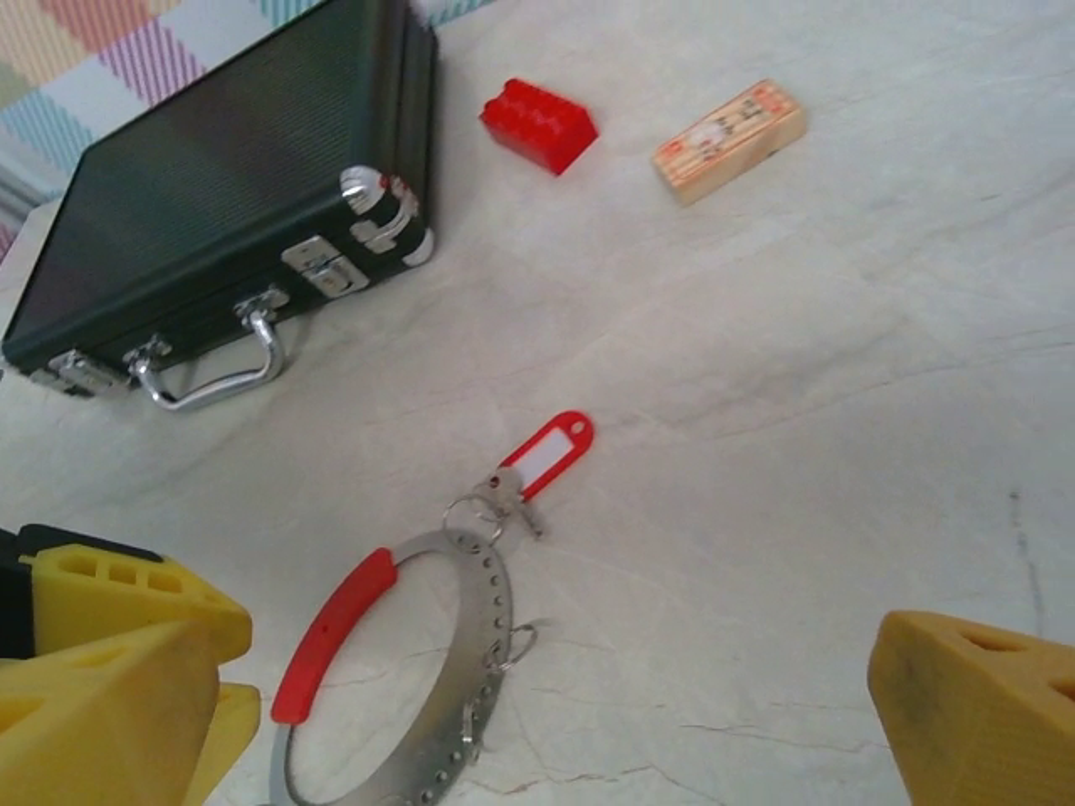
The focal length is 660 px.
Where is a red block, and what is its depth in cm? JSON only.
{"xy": [540, 125], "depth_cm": 33.9}
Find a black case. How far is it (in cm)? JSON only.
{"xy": [296, 150], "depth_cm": 34.8}
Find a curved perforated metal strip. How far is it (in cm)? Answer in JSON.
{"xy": [424, 764], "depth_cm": 23.7}
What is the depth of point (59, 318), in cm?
39.4
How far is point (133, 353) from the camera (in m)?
0.401
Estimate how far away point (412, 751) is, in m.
0.241
